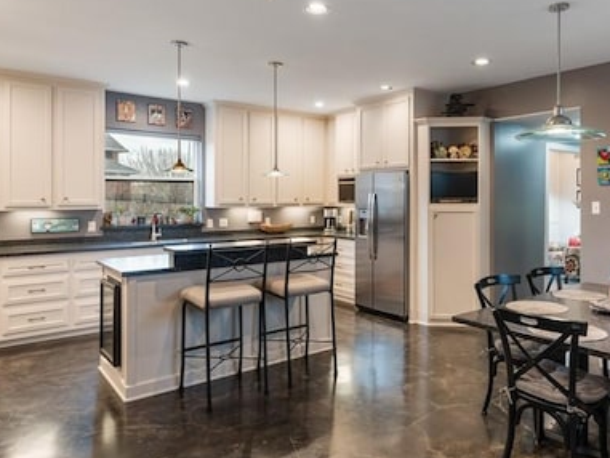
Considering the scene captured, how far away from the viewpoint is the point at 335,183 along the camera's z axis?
281 inches

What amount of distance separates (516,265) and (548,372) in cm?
323

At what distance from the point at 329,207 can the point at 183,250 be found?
12.3 feet

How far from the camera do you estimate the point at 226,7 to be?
10.3 feet

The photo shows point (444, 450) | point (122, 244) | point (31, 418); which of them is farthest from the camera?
point (122, 244)

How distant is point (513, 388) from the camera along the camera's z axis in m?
2.56

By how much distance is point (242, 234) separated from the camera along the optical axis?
677 centimetres

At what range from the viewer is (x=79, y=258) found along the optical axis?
5.24 metres

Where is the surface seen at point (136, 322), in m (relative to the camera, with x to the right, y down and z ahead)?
(-1.16, 0.65, 3.68)

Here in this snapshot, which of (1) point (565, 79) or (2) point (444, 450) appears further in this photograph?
(1) point (565, 79)

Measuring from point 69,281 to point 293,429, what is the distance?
3.15 meters

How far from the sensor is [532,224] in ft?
18.8

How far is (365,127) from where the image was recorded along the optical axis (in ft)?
19.8

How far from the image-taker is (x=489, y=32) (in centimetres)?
341

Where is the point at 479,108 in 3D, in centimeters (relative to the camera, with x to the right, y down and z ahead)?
(202, -140, 528)

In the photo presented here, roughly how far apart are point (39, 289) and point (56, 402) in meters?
1.72

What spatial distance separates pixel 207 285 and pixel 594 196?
3.49 metres

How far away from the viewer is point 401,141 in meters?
5.53

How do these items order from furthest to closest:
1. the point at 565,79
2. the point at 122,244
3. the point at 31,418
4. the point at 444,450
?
the point at 122,244 → the point at 565,79 → the point at 31,418 → the point at 444,450

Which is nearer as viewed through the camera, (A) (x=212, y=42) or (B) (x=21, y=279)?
(A) (x=212, y=42)

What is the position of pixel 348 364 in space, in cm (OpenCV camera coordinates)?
(39, 114, 422)

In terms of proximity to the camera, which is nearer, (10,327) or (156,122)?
(10,327)

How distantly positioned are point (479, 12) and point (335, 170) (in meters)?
4.14
